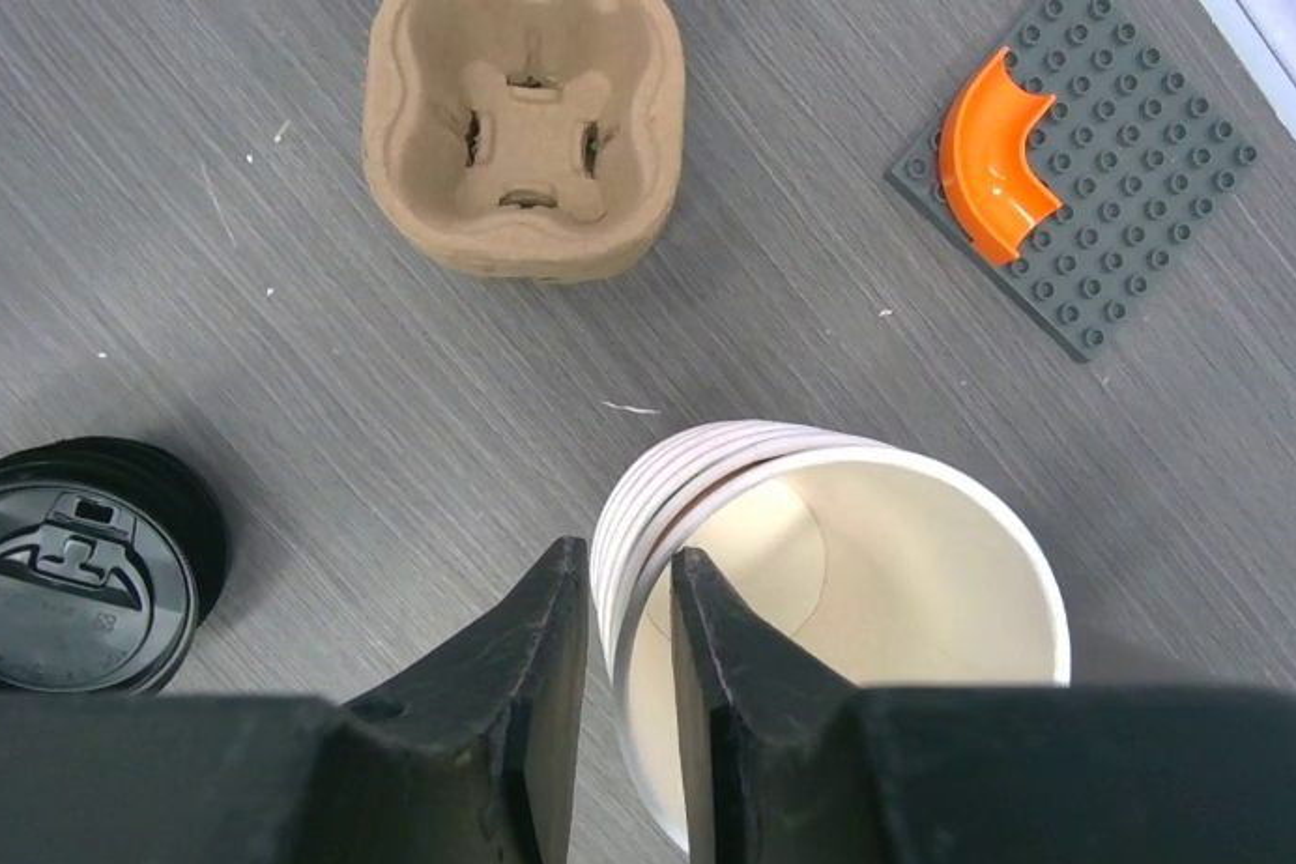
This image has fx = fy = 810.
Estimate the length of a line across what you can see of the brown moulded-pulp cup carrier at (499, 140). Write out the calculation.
True size ≈ 10.5 cm
Edge pixels: (365, 140), (681, 140)
Size in the image = 681 − 365 = 316 px
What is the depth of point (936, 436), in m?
0.37
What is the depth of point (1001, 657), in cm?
17.1
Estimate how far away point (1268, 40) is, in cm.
38.0
